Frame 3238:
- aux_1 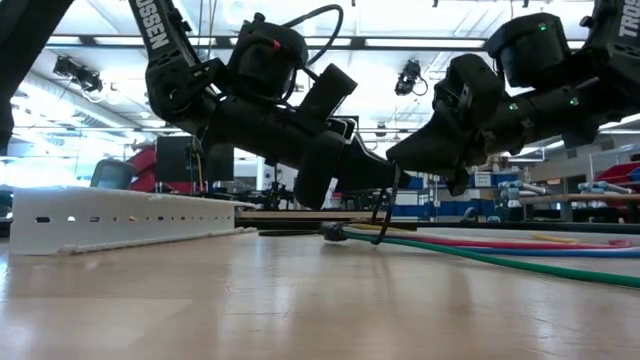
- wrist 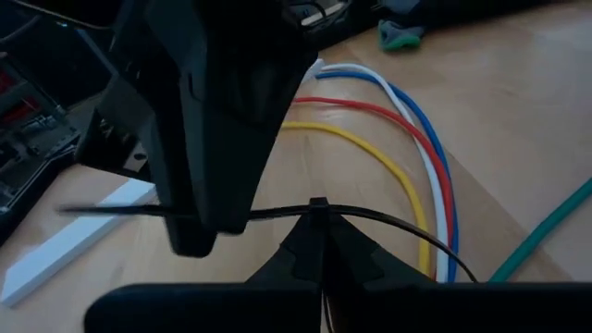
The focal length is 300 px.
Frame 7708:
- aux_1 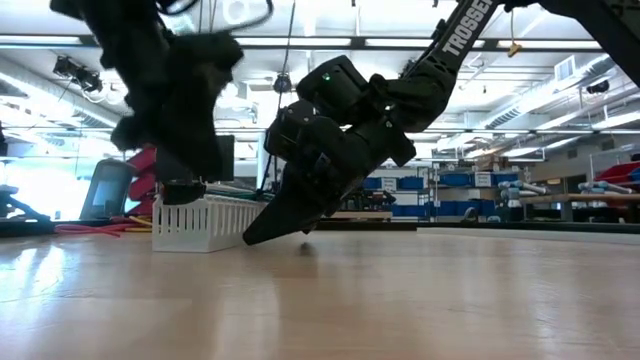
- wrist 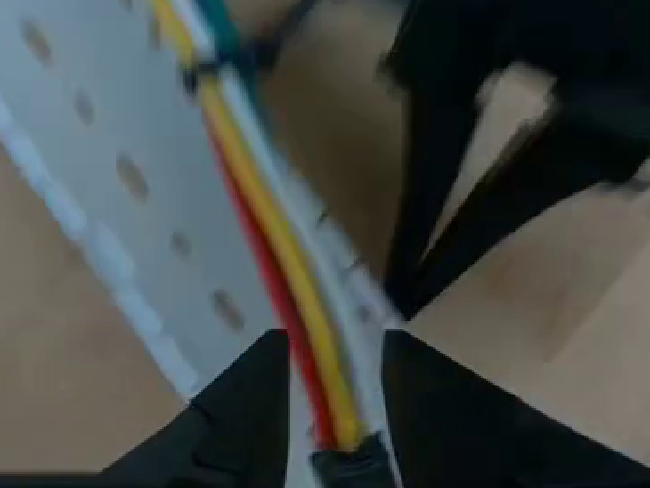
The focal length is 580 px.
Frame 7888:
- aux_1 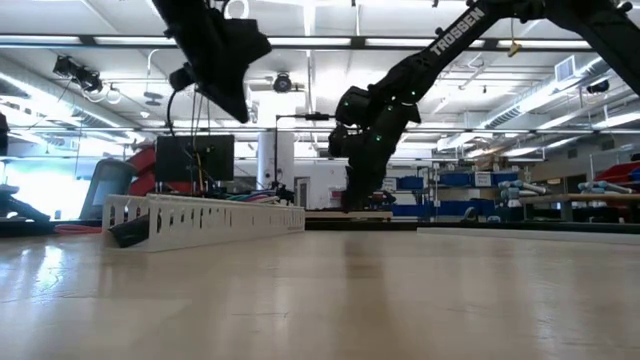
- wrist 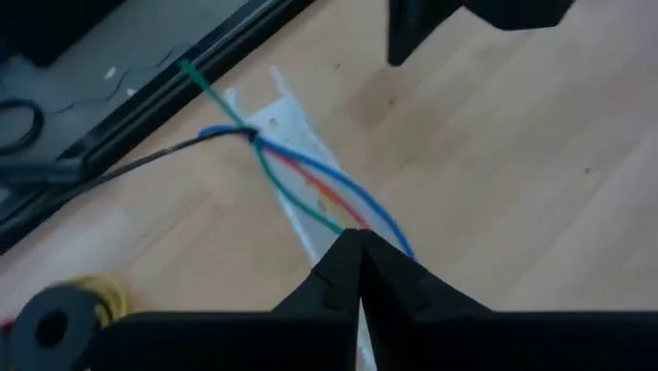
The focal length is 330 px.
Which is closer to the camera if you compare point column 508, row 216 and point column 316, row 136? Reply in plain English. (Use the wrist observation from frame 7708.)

Depth-wise, of point column 508, row 216 and point column 316, row 136, the nearer is point column 508, row 216.

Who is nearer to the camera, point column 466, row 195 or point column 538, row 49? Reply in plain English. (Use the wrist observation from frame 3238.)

Out of point column 466, row 195 and point column 538, row 49, closest to the camera is point column 466, row 195.

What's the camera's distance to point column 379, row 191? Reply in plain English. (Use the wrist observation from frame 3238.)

From the lens, point column 379, row 191 is about 19.6 cm away.

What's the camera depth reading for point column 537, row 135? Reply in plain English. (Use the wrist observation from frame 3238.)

The distance from the camera to point column 537, row 135 is 18.0 cm.

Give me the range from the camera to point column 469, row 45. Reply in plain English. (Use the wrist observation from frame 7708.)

The scene depth at point column 469, row 45 is 13.9 cm.

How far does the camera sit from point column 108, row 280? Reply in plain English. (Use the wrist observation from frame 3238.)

Point column 108, row 280 is at a depth of 23.2 cm.

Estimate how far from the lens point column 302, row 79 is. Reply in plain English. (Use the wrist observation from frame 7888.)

The distance between the lens and point column 302, row 79 is 33.9 cm.

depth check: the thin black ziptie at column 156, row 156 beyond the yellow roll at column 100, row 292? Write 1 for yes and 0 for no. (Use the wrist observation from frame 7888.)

1

